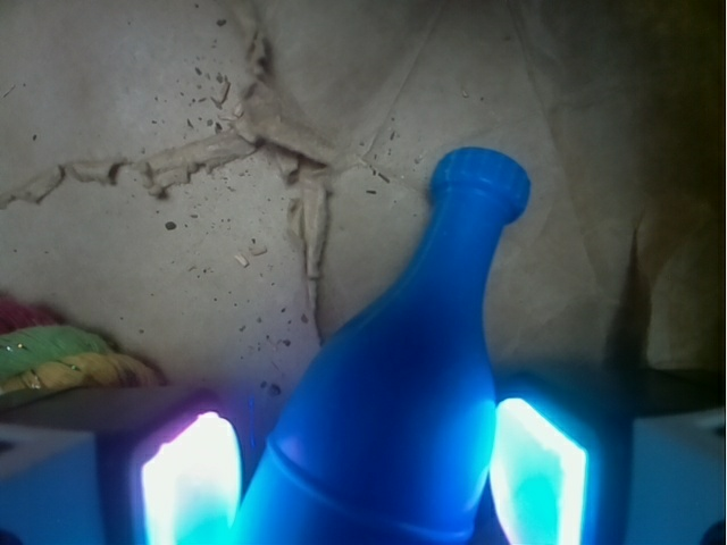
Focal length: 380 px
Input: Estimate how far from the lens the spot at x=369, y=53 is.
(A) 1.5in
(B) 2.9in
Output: B
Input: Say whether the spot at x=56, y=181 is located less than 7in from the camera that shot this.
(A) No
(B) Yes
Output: B
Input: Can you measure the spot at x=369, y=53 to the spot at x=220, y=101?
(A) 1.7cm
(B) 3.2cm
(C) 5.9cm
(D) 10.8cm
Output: B
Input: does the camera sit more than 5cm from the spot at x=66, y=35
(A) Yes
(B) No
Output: A
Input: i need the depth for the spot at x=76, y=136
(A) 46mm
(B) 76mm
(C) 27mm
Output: B
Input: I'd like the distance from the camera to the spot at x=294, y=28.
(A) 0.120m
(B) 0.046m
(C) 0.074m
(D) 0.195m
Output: C
